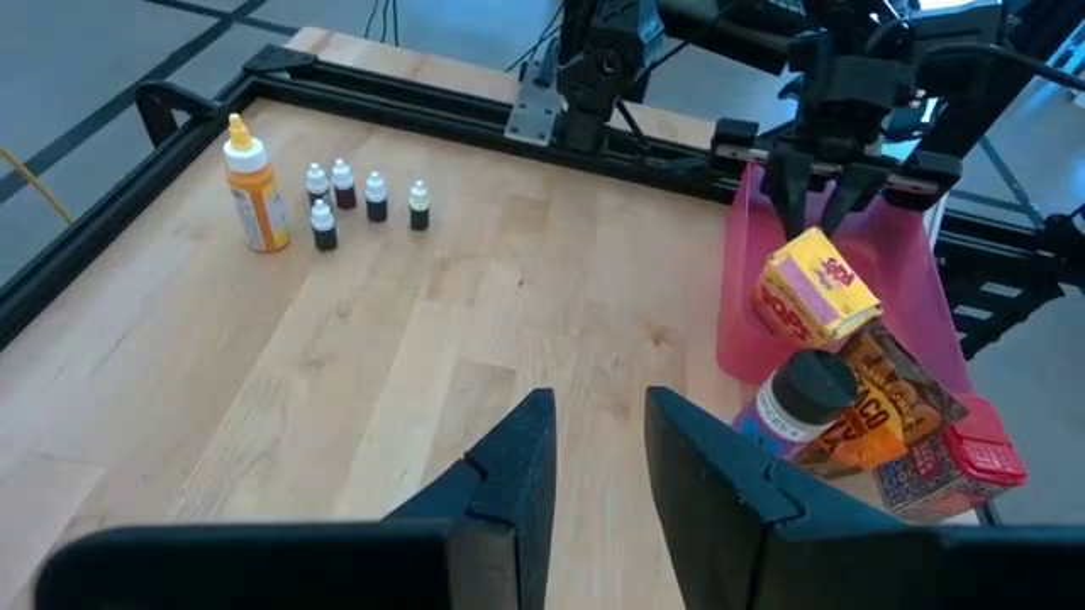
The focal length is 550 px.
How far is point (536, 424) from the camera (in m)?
0.087
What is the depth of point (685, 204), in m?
0.613
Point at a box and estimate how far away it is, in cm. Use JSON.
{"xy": [821, 288], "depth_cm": 37.9}
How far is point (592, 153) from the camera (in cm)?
61.3
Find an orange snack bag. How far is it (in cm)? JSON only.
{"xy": [868, 415], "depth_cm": 36.7}
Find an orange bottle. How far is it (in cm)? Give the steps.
Position in the image: (255, 187)
Edges: (230, 114), (275, 251)
Apparent span = √((275 − 230)² + (251 − 114)²) = 144 px
Physical span ≈ 11.5 cm
Depth = focal length × physical span / apparent span = 550 × 11.5 / 144 = 43.9 cm
